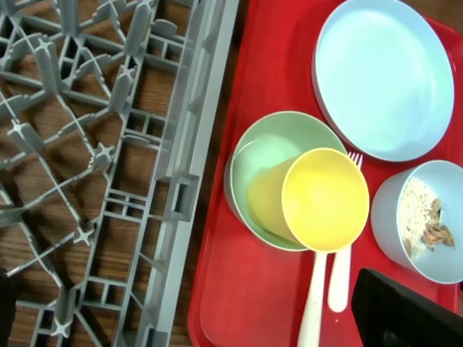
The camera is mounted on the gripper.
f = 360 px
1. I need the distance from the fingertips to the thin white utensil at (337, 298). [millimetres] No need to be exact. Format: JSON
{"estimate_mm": 309}
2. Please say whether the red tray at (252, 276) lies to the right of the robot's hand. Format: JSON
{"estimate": true}
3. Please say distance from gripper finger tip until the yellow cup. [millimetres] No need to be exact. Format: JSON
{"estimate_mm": 252}
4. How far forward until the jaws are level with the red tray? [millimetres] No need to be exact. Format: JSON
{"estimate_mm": 180}
